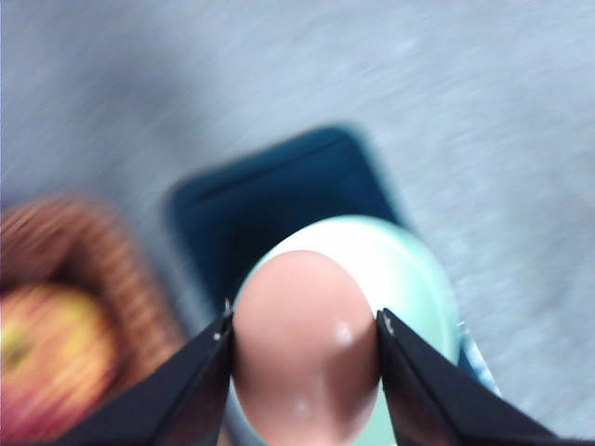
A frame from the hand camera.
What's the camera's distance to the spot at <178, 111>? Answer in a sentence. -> The z-distance from the camera to the spot at <178, 111> is 0.318 m.
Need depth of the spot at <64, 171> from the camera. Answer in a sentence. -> The camera depth at the spot at <64, 171> is 0.288 m.
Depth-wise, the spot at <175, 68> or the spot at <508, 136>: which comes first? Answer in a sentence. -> The nearer to the camera, of the spot at <175, 68> and the spot at <508, 136>, is the spot at <175, 68>.
